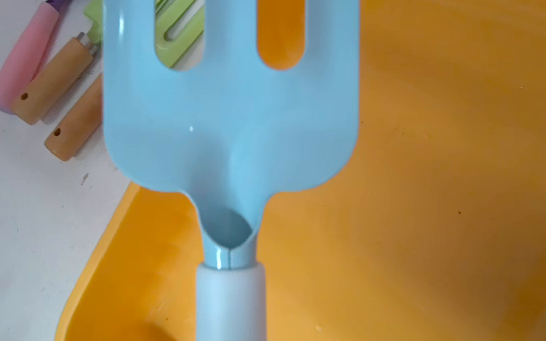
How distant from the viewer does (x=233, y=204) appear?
0.086m

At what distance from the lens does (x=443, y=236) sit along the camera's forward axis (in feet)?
0.706

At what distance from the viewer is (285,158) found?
0.300ft

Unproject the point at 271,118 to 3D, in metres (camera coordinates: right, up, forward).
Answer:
(-0.001, 0.012, 0.092)

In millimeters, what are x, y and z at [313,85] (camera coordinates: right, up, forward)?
(10, 20, 95)

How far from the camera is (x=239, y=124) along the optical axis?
90mm

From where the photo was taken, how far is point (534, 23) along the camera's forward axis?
242mm

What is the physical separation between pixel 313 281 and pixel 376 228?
0.169ft

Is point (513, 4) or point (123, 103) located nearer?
point (123, 103)

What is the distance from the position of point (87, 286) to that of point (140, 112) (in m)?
0.141

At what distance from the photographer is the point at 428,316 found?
0.203 m

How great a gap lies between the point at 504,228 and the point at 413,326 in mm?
74

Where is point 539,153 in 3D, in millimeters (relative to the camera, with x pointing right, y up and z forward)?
(155, 7, 220)

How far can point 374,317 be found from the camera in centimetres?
20.7

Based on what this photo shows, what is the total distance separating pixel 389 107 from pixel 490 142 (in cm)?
6.2

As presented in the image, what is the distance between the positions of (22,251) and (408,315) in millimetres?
303

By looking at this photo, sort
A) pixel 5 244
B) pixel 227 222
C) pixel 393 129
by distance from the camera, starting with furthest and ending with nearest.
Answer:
pixel 5 244 → pixel 393 129 → pixel 227 222

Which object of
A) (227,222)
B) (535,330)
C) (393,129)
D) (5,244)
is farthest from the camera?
(5,244)

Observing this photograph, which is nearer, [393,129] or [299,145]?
[299,145]

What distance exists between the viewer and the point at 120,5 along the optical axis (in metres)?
0.090

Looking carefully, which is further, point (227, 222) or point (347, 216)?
point (347, 216)

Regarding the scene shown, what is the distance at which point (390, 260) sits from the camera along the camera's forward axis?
0.708 feet

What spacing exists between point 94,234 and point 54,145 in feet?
0.244
